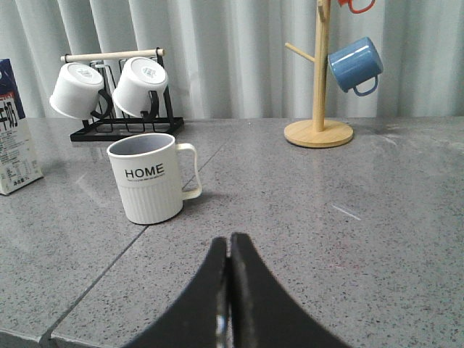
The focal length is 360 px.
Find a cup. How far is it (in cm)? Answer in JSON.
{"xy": [143, 159], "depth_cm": 41.0}
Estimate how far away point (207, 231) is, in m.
0.426
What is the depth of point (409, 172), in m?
0.515
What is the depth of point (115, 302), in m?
0.334
